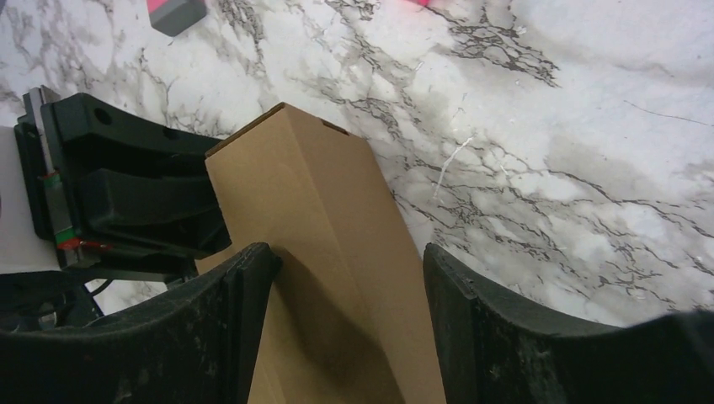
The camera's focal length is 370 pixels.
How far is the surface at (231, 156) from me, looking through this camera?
0.163 m or so.
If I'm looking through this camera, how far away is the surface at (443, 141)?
Approximately 0.220 m.
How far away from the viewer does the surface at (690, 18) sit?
The surface at (690, 18) sits about 0.174 m away.
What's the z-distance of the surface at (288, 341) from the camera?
Roughly 0.145 m.
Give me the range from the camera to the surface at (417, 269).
I'd estimate 0.205 m.
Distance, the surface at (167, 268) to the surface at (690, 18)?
Roughly 0.290 m.
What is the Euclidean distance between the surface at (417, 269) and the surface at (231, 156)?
They're about 0.114 m apart.
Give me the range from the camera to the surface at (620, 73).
Depth: 0.185 m.
